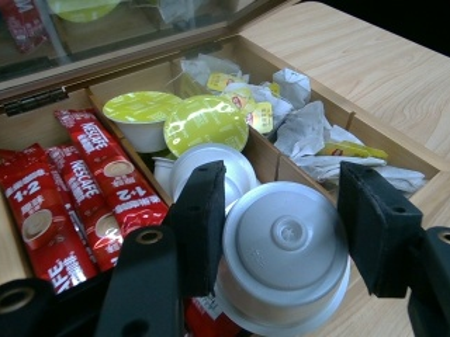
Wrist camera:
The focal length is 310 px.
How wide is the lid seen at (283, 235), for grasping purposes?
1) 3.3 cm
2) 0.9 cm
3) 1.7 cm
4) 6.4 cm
1)
